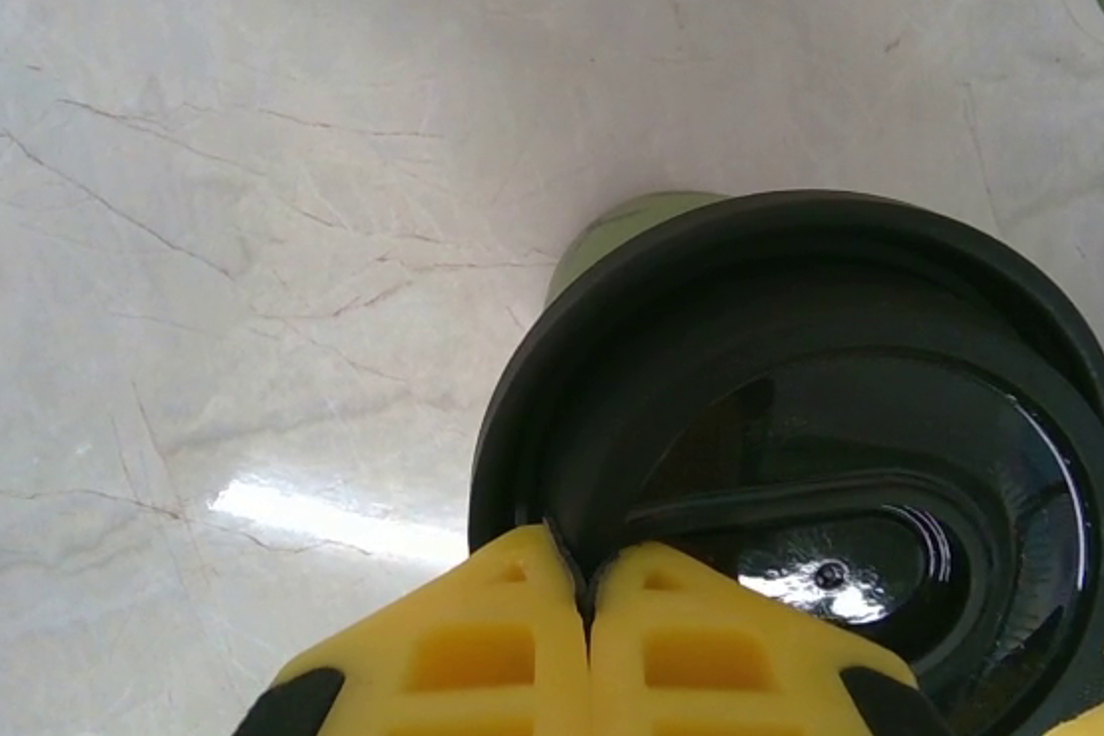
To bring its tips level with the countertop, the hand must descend 118 mm.
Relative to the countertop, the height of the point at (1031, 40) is 0 mm.
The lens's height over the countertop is 203 mm.
